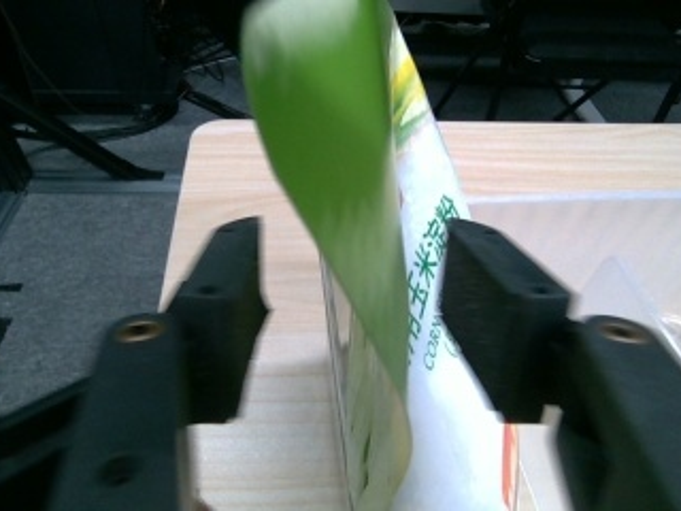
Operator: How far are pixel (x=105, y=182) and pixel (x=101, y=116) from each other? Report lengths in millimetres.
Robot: 279 millimetres
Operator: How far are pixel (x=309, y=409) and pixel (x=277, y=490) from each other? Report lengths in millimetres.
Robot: 39 millimetres
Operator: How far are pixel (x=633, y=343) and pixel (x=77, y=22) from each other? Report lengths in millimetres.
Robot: 1403 millimetres
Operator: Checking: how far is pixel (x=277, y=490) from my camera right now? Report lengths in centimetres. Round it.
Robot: 20 centimetres
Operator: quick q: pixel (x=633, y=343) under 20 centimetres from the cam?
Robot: yes
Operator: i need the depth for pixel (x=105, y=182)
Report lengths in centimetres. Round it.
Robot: 121 centimetres
